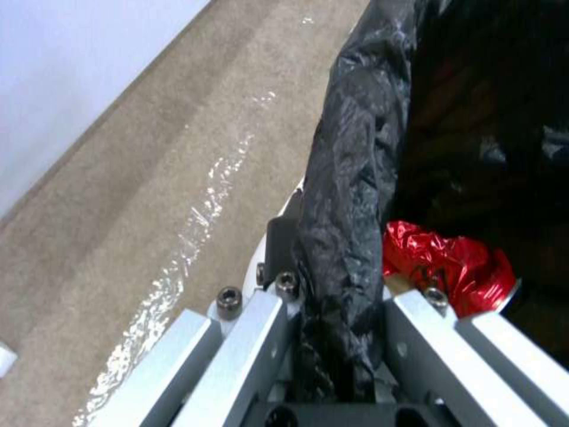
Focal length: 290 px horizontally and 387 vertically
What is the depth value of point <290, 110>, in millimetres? 660mm
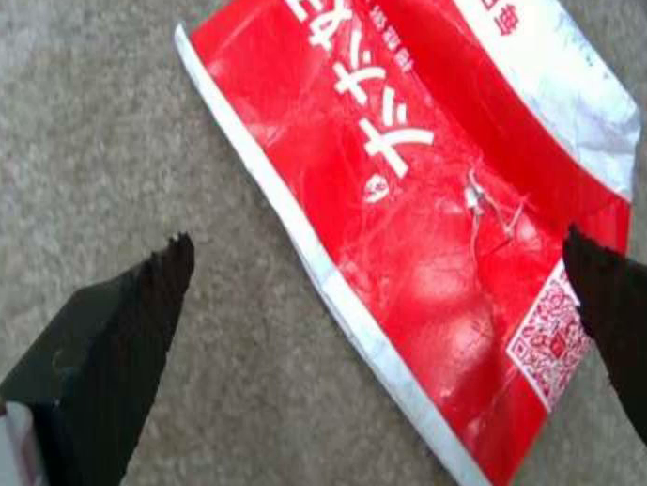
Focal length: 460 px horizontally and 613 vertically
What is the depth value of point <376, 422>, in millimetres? 151mm
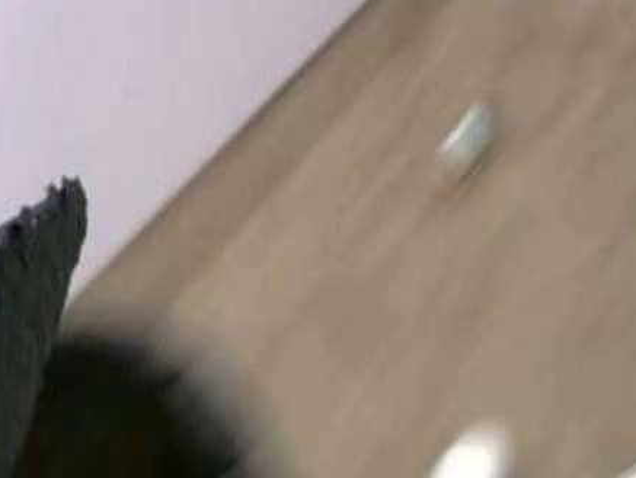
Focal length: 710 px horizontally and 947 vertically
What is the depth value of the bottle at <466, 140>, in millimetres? 1067mm
